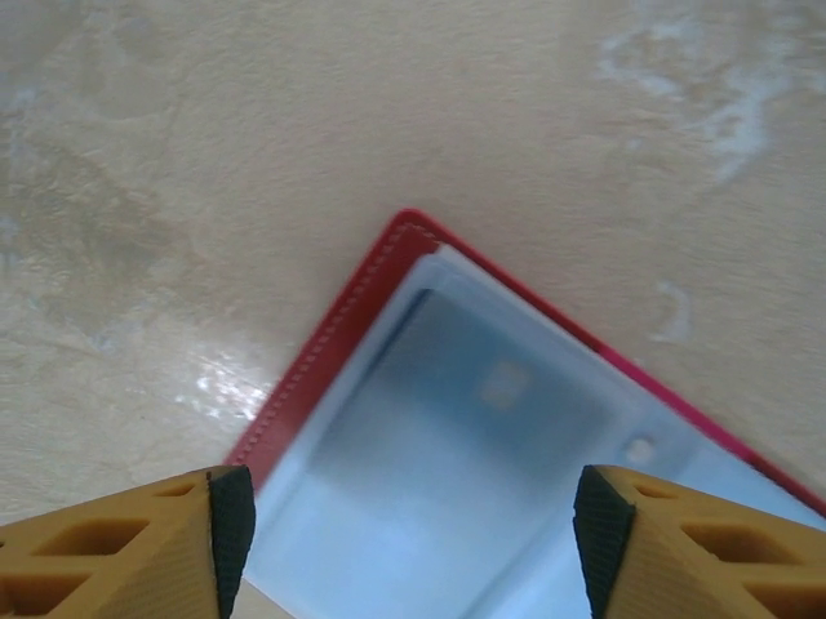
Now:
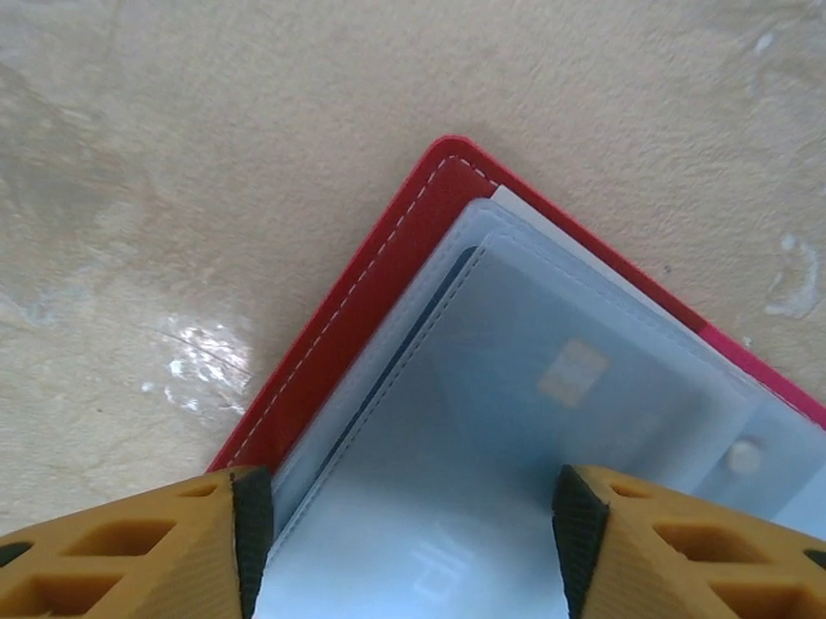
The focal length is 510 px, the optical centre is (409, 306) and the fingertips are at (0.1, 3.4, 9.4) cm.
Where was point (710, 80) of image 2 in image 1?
[596, 170]
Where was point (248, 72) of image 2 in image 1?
[263, 165]
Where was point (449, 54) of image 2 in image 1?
[408, 152]
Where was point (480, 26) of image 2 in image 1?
[430, 133]
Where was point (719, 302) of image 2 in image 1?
[615, 332]
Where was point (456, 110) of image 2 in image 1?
[413, 191]
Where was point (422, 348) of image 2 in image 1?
[387, 367]
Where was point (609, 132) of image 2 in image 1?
[526, 206]
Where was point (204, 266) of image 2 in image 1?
[226, 305]
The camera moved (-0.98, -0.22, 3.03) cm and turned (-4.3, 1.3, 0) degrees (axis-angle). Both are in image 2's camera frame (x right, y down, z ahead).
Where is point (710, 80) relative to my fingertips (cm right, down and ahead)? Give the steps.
Same point in image 1: (596, 170)
Lens distortion: small
With the camera's turn undone = (596, 170) rotated by (4.3, -1.3, 0) degrees = (587, 129)
Shift in x = 587 - 710 = -123 px
Pixels from centre = 587 - 409 = 178 px
Depth = (focal length * move right - pixels from centre * move ahead) / shift = (510 * (-0.98) - 178 * 3.03) / (-123) = (-499.8 - 539.34) / (-123) = -1039.14 / (-123) = 8.4 cm
Right of the camera = (x - centre x) * depth / focal length = (710 - 409) * 8.4 / 510 = 5.0 cm
Down from the camera = (y - centre y) * depth / focal length = (80 - 306) * 8.4 / 510 = -3.7 cm
Offset = (right, down, depth) - fingertips = (5.0, -3.7, 8.4) - (0.1, 3.4, 9.4) = (4.9, -7.1, -1.0) cm
Between the fingers? no
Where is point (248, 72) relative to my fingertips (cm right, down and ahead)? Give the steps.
Same point in image 1: (263, 165)
Lens distortion: small
With the camera's turn undone = (263, 165) rotated by (4.3, -1.3, 0) degrees = (247, 122)
Shift in y = 122 - 72 = 50 px
Pixels from centre = 122 - 306 = -184 px
Depth = (focal length * move down - pixels from centre * move ahead) / shift = (510 * (-0.22) - (-184) * 3.03) / 50 = (-112.2 - (-557.52)) / 50 = 445.32 / 50 = 8.9 cm
Right of the camera = (x - centre x) * depth / focal length = (248 - 409) * 8.9 / 510 = -2.8 cm
Down from the camera = (y - centre y) * depth / focal length = (72 - 306) * 8.9 / 510 = -4.1 cm
Offset = (right, down, depth) - fingertips = (-2.8, -4.1, 8.9) - (0.1, 3.4, 9.4) = (-2.9, -7.5, -0.5) cm
Between the fingers? no
